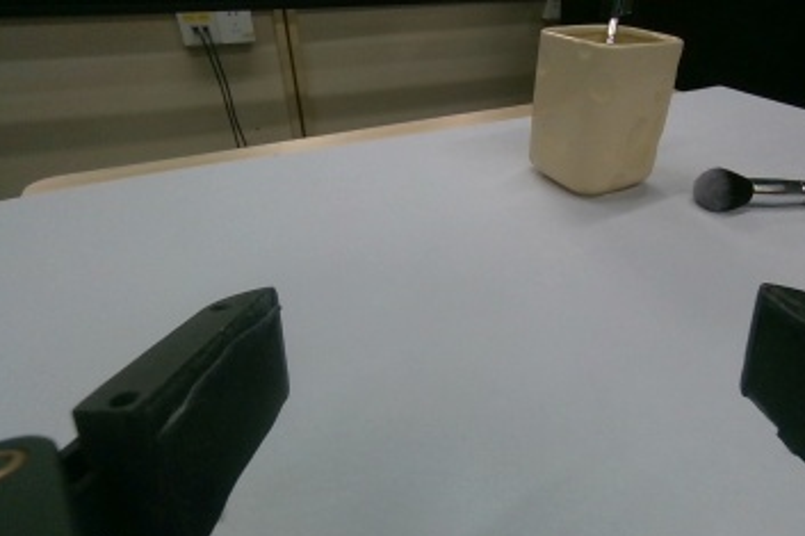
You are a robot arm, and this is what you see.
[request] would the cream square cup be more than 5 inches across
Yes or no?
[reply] No
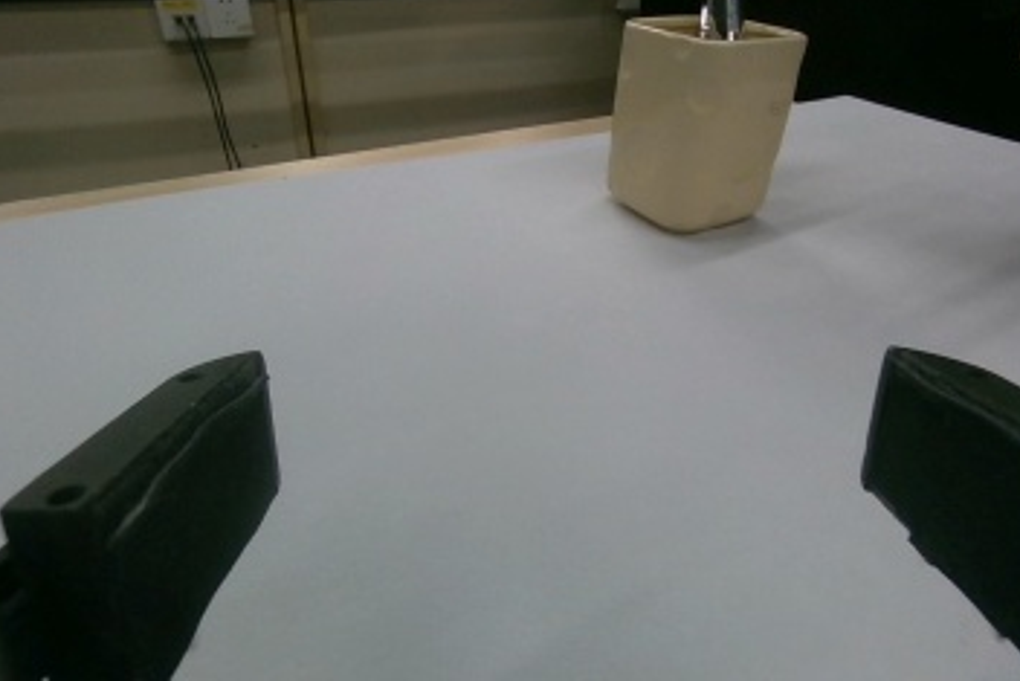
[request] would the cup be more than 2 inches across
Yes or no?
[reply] Yes
